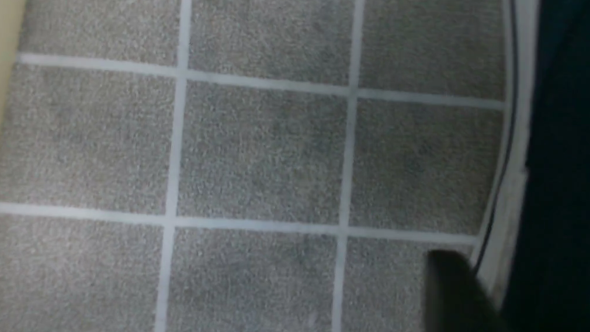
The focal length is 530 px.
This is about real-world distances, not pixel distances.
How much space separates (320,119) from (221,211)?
3.9 cm

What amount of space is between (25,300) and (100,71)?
0.216 feet

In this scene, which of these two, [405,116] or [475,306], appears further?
[405,116]

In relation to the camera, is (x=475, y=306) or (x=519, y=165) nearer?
(x=475, y=306)

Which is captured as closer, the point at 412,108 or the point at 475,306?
the point at 475,306

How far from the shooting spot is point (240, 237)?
5.96 inches

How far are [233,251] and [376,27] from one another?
0.253 feet

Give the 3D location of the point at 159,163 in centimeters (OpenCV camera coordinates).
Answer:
(-3.8, -0.1, 14.9)

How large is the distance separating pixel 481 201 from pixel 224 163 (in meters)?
0.077

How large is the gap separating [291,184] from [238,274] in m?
0.030

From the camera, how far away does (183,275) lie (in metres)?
0.150

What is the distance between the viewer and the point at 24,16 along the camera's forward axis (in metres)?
0.146

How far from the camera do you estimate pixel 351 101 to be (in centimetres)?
15.4

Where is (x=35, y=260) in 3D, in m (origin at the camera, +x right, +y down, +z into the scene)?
(-0.071, 0.026, 0.146)

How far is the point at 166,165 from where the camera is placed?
149 mm

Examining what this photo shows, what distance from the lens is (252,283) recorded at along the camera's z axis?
0.152m

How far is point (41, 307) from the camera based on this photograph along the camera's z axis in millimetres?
146

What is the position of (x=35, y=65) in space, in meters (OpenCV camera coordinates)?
(-0.071, -0.027, 0.146)

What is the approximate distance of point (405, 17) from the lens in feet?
0.511

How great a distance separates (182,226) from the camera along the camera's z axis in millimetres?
150

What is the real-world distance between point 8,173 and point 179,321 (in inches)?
2.43
